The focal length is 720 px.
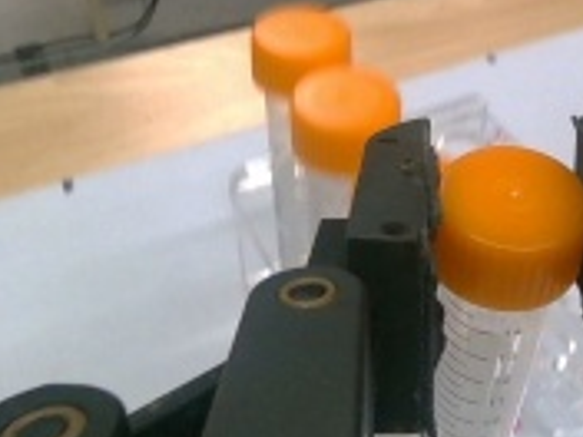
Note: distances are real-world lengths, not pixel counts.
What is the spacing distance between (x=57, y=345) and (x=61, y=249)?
0.135ft

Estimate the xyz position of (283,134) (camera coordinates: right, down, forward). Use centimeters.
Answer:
(-0.1, -1.8, 15.5)

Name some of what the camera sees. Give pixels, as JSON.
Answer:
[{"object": "orange-capped tube", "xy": [491, 286]}]

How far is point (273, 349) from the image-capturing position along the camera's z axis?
0.216 ft

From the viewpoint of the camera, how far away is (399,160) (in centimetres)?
9.2

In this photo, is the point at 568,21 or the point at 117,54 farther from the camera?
the point at 117,54

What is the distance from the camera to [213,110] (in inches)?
14.02

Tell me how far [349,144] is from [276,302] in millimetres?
59

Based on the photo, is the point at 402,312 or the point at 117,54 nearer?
the point at 402,312

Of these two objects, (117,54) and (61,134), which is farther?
(117,54)

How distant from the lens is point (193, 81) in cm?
37.4

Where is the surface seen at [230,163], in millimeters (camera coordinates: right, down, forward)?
(-23, -23, 300)

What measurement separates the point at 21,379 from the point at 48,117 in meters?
0.155

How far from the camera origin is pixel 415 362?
78mm

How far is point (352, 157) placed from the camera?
12.7 cm

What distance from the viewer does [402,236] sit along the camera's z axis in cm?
7.5

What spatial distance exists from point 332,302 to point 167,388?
0.171 meters

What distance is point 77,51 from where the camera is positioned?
1.582 metres
